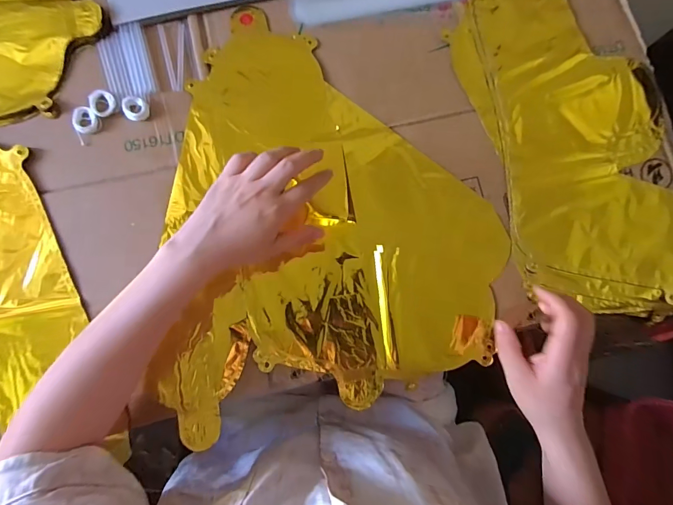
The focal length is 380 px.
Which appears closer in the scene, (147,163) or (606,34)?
(147,163)

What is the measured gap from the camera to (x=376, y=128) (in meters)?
0.414

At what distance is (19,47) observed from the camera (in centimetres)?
41.2

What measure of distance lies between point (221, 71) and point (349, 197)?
0.201 meters

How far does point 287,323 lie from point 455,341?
183 mm

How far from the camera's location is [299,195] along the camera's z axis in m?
0.340

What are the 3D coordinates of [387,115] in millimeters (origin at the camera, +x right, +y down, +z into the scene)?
(57, -153, 421)

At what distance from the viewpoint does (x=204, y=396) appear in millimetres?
387

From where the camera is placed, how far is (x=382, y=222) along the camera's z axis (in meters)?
0.411

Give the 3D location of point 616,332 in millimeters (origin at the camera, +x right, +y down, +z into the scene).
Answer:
(520, 148, 706)

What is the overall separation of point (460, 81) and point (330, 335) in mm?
321

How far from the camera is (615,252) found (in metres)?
0.417

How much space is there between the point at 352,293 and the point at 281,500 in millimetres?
193

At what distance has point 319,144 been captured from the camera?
16.25 inches

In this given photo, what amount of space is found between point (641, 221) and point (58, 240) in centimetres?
62.4

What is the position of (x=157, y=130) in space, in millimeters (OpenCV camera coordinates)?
(-195, -133, 413)

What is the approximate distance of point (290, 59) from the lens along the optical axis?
0.429m

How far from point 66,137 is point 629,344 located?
2.929ft

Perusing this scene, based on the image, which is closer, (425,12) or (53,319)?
(53,319)

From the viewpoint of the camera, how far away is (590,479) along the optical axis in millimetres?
327

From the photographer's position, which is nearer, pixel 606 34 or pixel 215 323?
pixel 215 323
